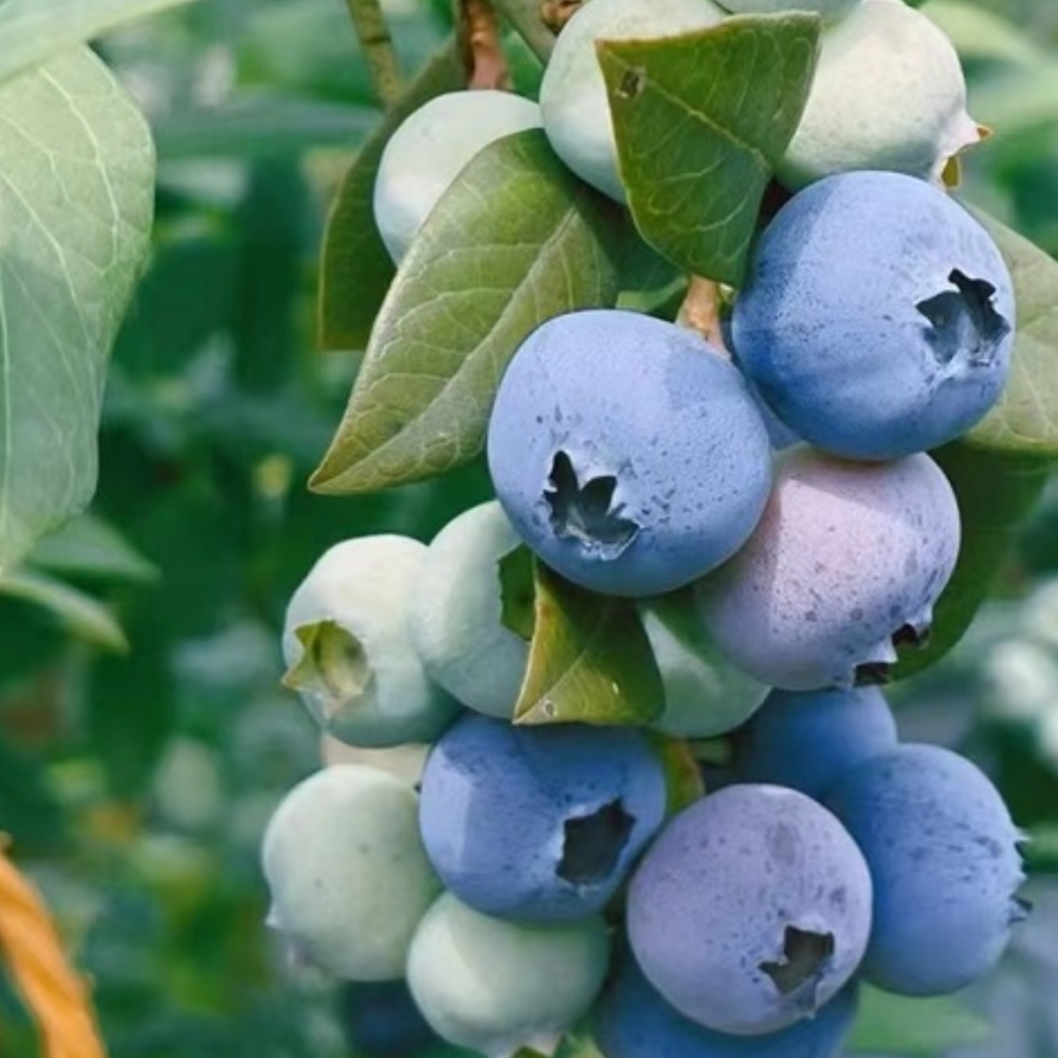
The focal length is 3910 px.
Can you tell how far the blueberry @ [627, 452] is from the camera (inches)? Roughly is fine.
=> Estimated at 9 inches.
